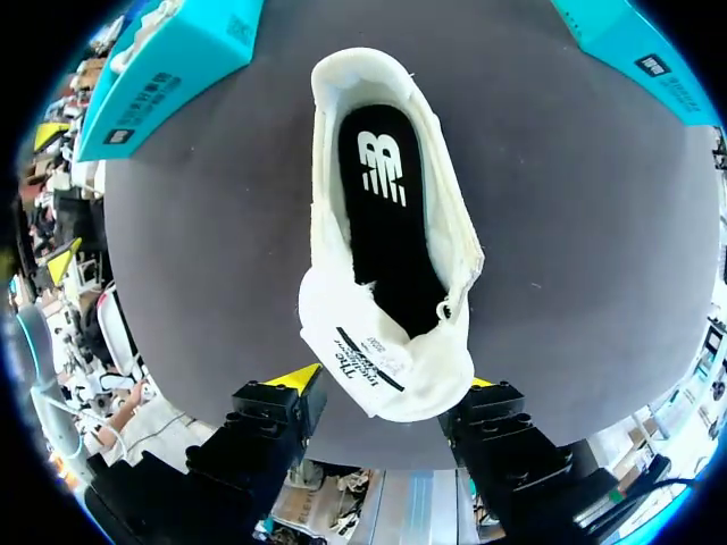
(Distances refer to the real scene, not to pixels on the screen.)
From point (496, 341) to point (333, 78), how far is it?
0.864 feet

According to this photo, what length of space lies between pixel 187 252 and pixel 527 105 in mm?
441

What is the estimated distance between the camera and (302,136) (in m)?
0.192

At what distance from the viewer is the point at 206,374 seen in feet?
1.080

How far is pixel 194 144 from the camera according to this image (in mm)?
204

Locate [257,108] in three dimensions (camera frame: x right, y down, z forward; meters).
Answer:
(-0.133, -0.186, 0.185)

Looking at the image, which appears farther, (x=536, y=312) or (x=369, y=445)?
(x=369, y=445)

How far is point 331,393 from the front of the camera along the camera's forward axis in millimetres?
284

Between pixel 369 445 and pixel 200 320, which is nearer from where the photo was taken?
pixel 200 320

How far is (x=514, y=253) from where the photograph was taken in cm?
19.9

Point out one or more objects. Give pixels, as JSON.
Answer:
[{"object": "black insole", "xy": [386, 216]}]

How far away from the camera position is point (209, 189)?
22.1 centimetres

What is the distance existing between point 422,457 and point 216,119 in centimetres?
56.8

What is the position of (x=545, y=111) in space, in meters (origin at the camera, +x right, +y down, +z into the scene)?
(0.164, -0.165, 0.148)

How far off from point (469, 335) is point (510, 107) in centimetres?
23.4

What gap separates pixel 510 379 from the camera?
0.241 meters

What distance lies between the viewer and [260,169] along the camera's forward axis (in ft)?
0.680

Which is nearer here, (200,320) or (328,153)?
(328,153)
